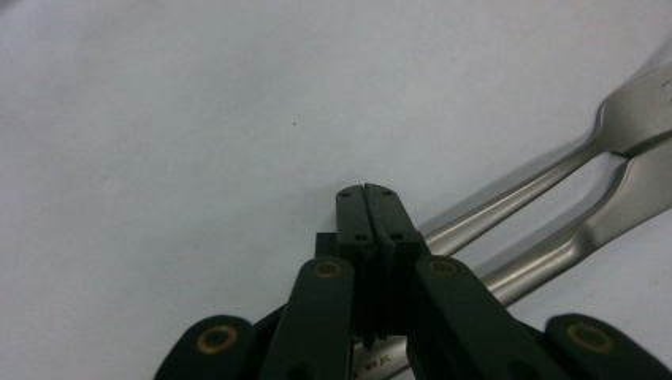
Along the camera's viewing axis, the point at [175, 56] is 11.1 centimeters out.
The estimated depth of the point at [203, 230] from the camera is 10.9 centimeters.
In camera coordinates, the point at [157, 136] has a depth of 10.9 centimeters.
